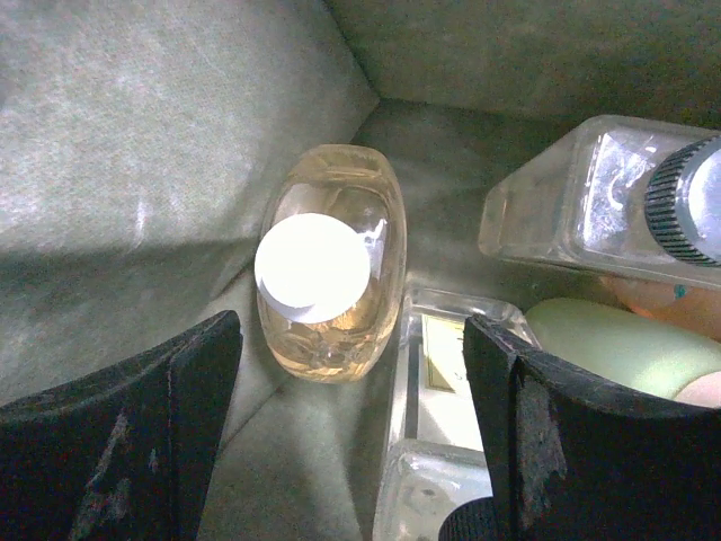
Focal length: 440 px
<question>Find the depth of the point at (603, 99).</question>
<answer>22.0cm.</answer>
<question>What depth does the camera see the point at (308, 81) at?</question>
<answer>16.3cm.</answer>
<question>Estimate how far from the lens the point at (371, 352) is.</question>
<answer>15.9cm.</answer>
